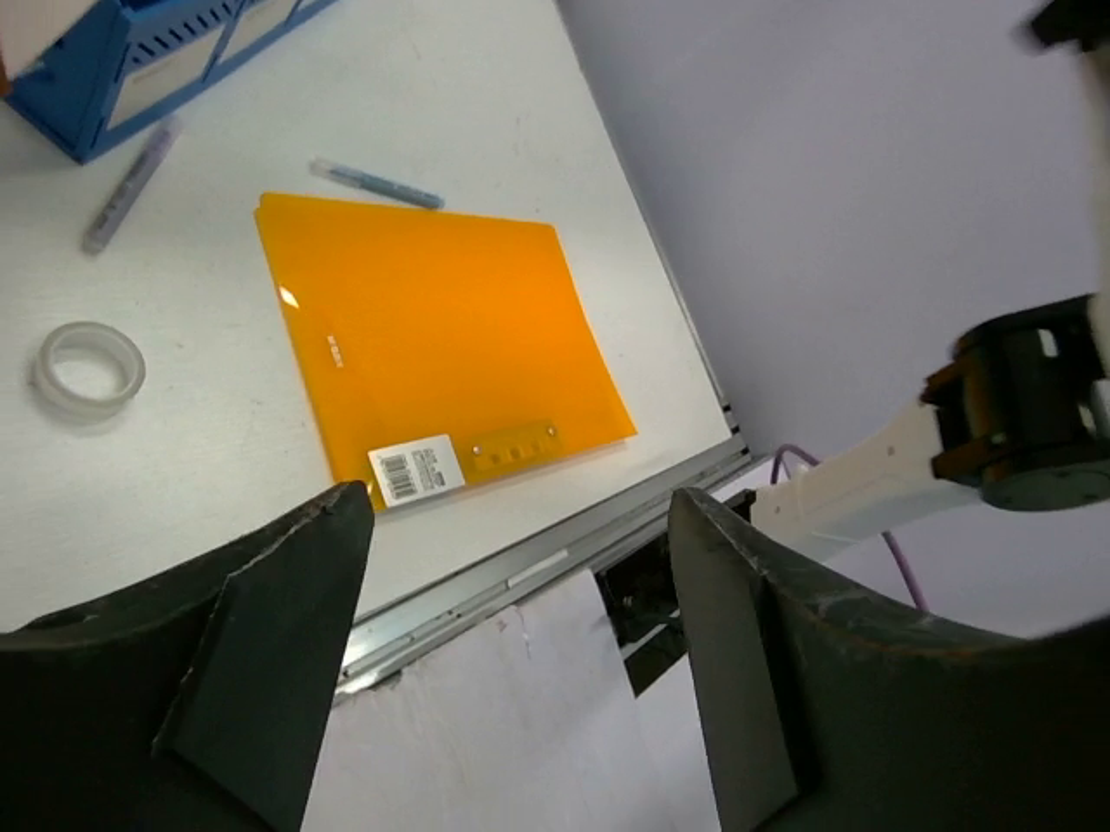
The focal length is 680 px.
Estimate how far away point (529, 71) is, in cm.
77.5
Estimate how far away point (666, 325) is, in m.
0.801
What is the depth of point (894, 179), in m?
0.720
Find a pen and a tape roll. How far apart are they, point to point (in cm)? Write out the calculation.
Pen: at (325, 169), depth ≈ 53.6 cm
Tape roll: at (87, 337), depth ≈ 37.9 cm
Difference across the image ≈ 17.4 cm
Depth difference = 53.6 - 37.9 = 15.7 cm
Total distance = √(difference across the image² + depth difference²) = √(17.4² + 15.7²) = 23.4 cm
